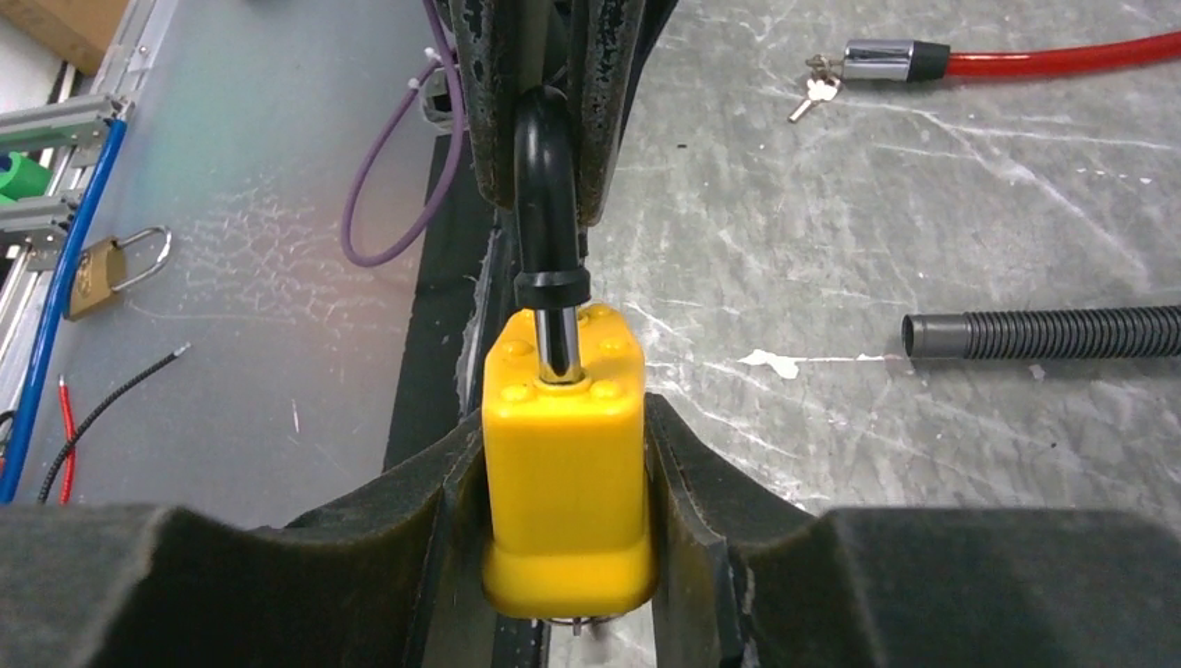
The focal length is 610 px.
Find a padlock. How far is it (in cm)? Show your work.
Location: (100, 279)
Edges: (71, 294), (168, 229)
Apparent span = sqrt((168 - 71)^2 + (294 - 229)^2) = 117 px
Physical span ≈ 9.6 cm
Depth = focal length * physical span / apparent span = 610 * 9.6 / 117 = 50.1 cm
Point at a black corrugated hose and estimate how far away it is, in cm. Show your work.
Location: (1105, 333)
Edges: (1040, 312), (1041, 358)
Apparent span = sqrt((1041 - 1040)^2 + (358 - 312)^2) = 46 px
Physical span ≈ 2.3 cm
Depth = focal length * physical span / apparent span = 610 * 2.3 / 46 = 30.5 cm
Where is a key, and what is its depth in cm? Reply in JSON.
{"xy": [822, 84], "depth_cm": 40.5}
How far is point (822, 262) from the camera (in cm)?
36.4
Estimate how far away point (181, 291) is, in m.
0.51
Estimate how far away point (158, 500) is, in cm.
43.7
